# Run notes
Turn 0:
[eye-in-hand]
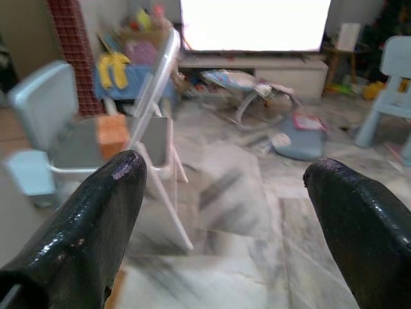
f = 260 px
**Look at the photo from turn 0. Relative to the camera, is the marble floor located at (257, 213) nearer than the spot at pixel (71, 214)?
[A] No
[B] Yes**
A

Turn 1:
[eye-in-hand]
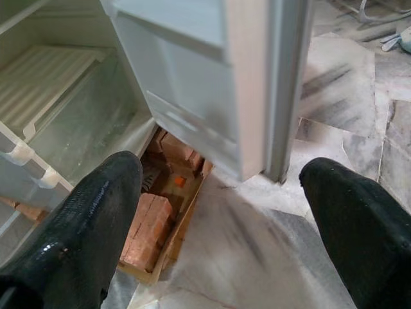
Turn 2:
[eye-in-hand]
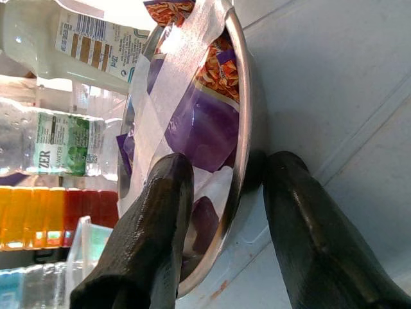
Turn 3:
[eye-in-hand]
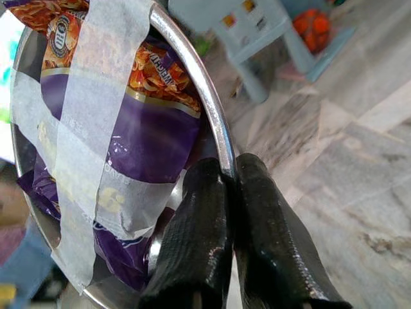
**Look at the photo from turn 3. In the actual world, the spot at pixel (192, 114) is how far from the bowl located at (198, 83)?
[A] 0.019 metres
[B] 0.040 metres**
A

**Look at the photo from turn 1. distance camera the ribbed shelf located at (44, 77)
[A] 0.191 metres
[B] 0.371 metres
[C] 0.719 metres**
C

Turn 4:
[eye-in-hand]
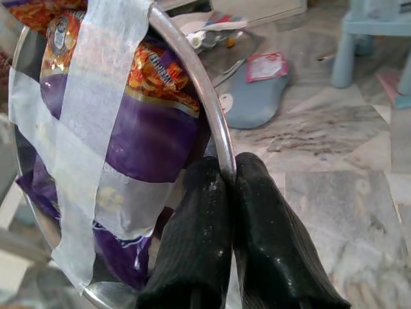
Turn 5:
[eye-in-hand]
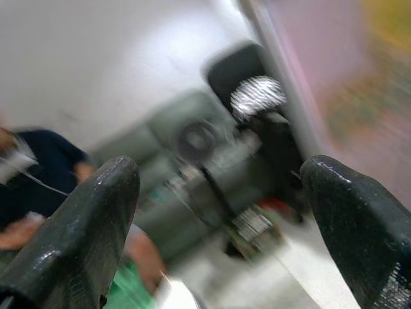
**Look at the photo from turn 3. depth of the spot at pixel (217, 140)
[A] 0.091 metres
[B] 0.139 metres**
A

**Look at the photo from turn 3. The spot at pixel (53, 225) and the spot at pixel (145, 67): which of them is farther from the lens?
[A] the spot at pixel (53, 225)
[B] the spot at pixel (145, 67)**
A

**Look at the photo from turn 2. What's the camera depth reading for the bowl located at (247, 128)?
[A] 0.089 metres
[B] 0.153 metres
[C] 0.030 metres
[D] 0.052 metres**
A

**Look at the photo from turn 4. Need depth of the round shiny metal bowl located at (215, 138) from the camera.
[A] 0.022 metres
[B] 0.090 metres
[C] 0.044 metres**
B

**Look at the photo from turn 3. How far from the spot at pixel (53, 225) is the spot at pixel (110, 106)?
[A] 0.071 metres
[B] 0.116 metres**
B

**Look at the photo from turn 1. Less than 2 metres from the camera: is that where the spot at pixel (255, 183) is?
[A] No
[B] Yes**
B

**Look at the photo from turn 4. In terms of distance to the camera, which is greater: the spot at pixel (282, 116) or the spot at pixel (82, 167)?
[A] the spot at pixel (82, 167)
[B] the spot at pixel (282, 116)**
B

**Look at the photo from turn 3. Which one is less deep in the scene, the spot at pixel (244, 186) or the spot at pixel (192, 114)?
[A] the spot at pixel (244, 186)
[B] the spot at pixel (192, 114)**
A

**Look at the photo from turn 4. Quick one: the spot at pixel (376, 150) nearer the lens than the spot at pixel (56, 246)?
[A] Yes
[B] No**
B

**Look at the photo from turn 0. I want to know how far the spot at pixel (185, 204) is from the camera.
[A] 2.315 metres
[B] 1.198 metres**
B

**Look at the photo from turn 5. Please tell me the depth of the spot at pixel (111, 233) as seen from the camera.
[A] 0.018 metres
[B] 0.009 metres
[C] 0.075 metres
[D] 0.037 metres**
C

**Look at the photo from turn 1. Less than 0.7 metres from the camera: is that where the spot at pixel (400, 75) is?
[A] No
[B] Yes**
A

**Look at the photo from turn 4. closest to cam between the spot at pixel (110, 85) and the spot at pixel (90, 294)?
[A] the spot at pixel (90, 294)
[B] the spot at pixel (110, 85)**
B

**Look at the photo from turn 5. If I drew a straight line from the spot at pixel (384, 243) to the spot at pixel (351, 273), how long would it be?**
0.019 metres.

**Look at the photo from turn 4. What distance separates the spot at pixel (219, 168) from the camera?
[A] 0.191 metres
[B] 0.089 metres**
B

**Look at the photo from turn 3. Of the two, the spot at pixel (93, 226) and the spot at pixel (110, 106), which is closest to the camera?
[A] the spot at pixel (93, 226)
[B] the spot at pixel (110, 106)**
B

